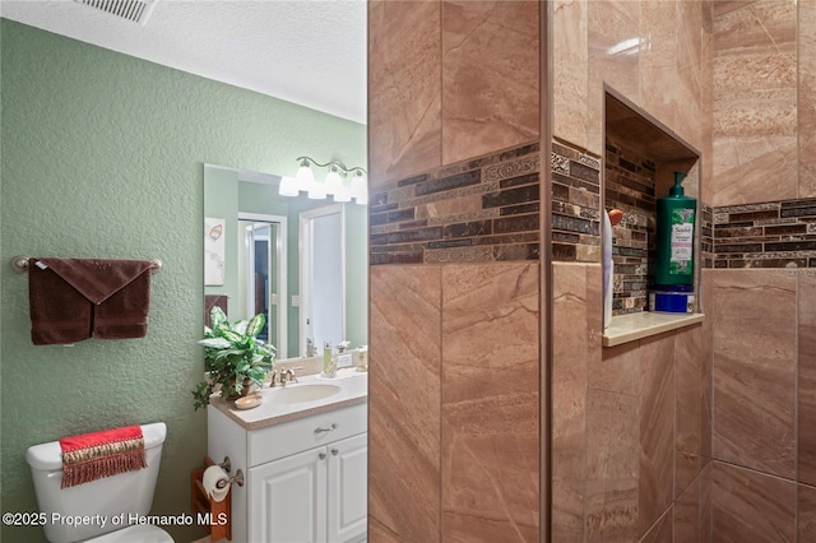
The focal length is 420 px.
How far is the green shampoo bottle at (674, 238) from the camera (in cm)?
118.9
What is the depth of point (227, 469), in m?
1.784
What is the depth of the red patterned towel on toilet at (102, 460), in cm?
167.9
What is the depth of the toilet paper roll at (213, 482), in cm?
178.1
